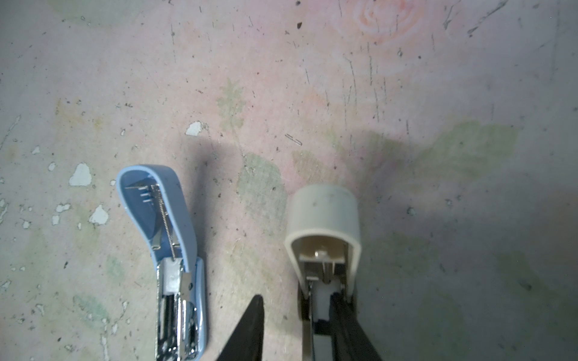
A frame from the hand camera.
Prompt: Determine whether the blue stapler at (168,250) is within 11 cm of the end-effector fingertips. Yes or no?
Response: Yes.

